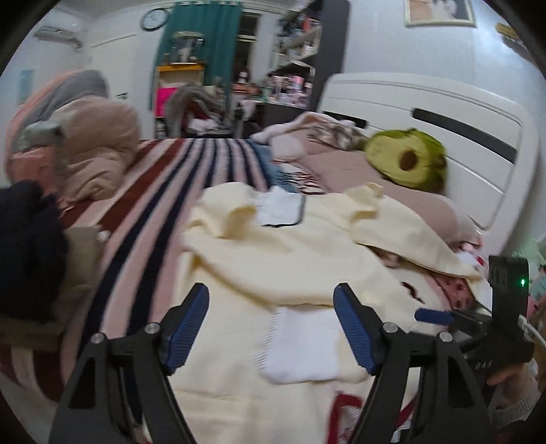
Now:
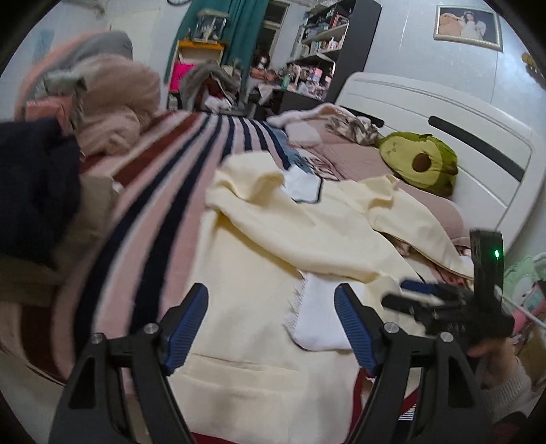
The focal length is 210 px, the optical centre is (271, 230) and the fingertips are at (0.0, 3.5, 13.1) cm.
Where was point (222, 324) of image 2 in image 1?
[199, 361]
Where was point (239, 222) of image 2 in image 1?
[211, 262]
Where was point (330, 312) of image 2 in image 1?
[303, 343]
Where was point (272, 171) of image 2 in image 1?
[242, 204]
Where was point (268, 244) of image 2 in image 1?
[240, 281]
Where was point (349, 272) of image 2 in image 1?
[324, 301]
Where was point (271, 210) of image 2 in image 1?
[246, 242]
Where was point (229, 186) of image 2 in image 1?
[203, 224]
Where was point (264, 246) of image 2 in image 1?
[237, 284]
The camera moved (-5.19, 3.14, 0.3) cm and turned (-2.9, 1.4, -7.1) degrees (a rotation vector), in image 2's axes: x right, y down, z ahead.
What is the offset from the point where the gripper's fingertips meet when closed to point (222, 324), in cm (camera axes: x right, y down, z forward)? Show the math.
Match in image 1: (199, 361)
Lens distortion: too large to triangulate
Depth: about 18.7 cm
Right of the camera: about -4.8 cm
Down from the camera: about 9.2 cm
From the fingertips = (right, down, depth) - fingertips = (-4.8, 9.2, 18.7) - (0.0, 3.5, 13.1) = (-4.8, 5.7, 5.6) cm
Between the fingers? no
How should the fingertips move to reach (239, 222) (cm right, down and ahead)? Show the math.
Match in image 1: (211, 262)
Lens distortion: small
Corrected for the turn = (211, 262) rotated by (2.9, -1.4, 7.1) degrees = (203, 243)
Disparity in x = 203 - 239 = -36 px
Pixels from centre = 203 - 271 = -68 px
Depth = (focal length * move right - pixels from centre * move ahead) / disparity = (210 * (-5.19) - (-68) * 0.3) / (-36) = (-1089.9 - (-20.4)) / (-36) = -1069.5 / (-36) = 29.7 cm
Right of the camera = (x - centre x) * depth / focal length = (239 - 271) * 29.7 / 210 = -4.5 cm
Down from the camera = (y - centre y) * depth / focal length = (222 - 230) * 29.7 / 210 = -1.1 cm
From the fingertips = (right, down, depth) - fingertips = (-4.5, -1.1, 29.7) - (0.0, 3.5, 13.1) = (-4.5, -4.6, 16.6) cm
Between the fingers? no
